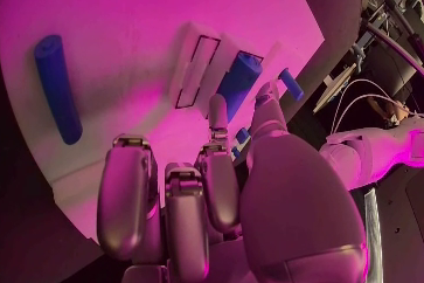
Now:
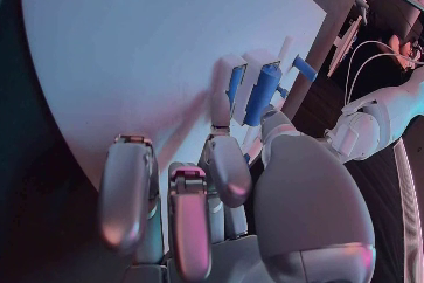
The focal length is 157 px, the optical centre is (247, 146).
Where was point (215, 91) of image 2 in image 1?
[177, 59]
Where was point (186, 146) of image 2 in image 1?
[133, 119]
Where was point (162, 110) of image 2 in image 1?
[106, 57]
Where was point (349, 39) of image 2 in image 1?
[340, 83]
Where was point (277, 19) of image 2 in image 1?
[269, 12]
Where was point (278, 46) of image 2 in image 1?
[265, 45]
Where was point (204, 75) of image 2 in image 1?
[166, 35]
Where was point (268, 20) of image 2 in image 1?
[257, 7]
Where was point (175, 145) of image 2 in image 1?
[119, 111]
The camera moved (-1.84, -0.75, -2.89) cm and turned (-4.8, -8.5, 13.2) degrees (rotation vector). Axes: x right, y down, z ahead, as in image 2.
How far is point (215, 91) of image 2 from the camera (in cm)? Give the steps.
Match in image 1: (177, 59)
Lens distortion: too large to triangulate
Estimated depth ≈ 13.3 cm
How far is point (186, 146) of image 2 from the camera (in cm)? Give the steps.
Match in image 1: (133, 119)
Lens distortion: too large to triangulate
Estimated depth ≈ 14.7 cm
